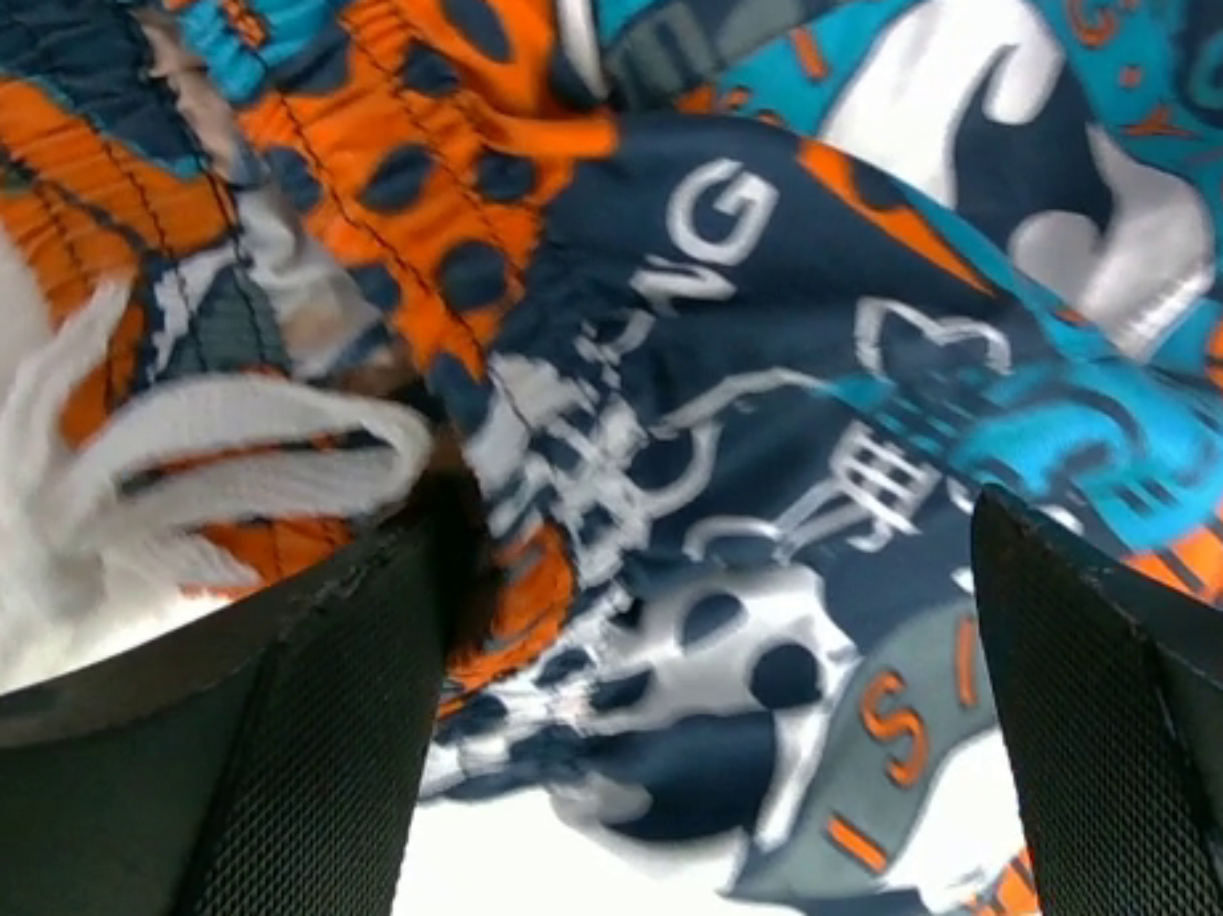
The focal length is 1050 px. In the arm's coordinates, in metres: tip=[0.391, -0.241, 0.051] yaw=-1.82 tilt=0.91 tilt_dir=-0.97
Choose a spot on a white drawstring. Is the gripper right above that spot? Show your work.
White drawstring: pixel (11, 540)
Going straight down, the gripper lands at: (576, 448)
Gap right in the picture ≈ -0.078 m
Gap up in the picture ≈ 0.006 m (as if seen from straight overhead; perspective puts the point's pixel below the landing spot)
Picture right, in the arm's axes = (cos(yaw), sin(yaw)) = (cos(-1.82), sin(-1.82)) = (-0.247, -0.969)
Picture up, in the arm's axes = (-sin(yaw), cos(yaw)) = (0.969, -0.247)
Move = gap right × picture right + gap up × picture up = -0.078 × (-0.247, -0.969) + 0.006 × (0.969, -0.247) = (0.025, 0.074) m
New position = tip + move = (0.391, -0.241) + (0.025, 0.074) = (0.416, -0.167) m
Distance to move = √(0.025² + 0.074²) = 0.078 m
Lined up (within 0.02 m)? 0.078 ≥ 0.02, so no
